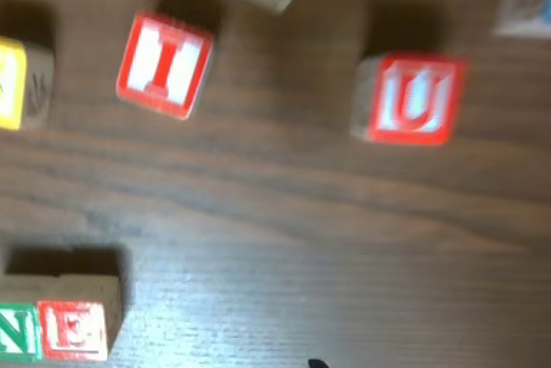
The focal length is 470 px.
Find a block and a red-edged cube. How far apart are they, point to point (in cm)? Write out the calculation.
Block: at (171, 49), depth ≈ 16.9 cm
Red-edged cube: at (408, 85), depth ≈ 16.9 cm
Offset in the image plane ≈ 8.8 cm
Depth offset = 16.9 − 16.9 = 0.0 cm
Distance = √(offset in the image plane² + depth offset²) = √(8.8² + 0.0²) = 8.8 cm
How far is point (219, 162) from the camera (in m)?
0.212
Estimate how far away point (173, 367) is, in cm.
24.7
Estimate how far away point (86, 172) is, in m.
0.216
